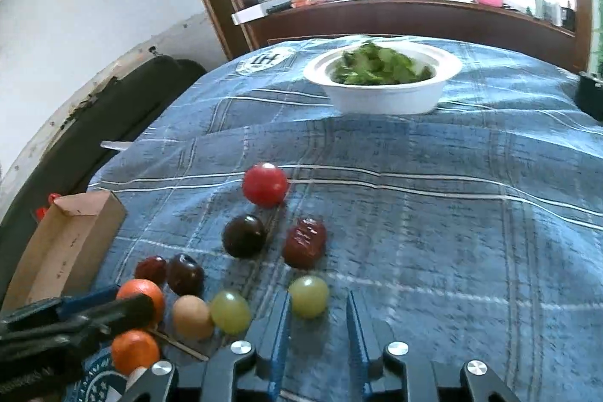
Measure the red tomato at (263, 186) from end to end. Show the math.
Real span ≈ 3.1 cm
Opposite edges: (257, 204), (273, 164)
Span in pixels = sqrt((273 - 257)^2 + (204 - 164)^2) = 43 px
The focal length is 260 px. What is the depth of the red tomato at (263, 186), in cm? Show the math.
Distance = focal length * real span / span in pixels = 260 * 3.1 / 43 = 18.7 cm
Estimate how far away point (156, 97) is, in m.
0.91
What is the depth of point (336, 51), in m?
0.25
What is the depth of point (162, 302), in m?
0.15
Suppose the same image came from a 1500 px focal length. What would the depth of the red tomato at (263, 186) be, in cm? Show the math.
Distance = focal length * real span / span in pixels = 1500 * 3.1 / 43 = 108.1 cm
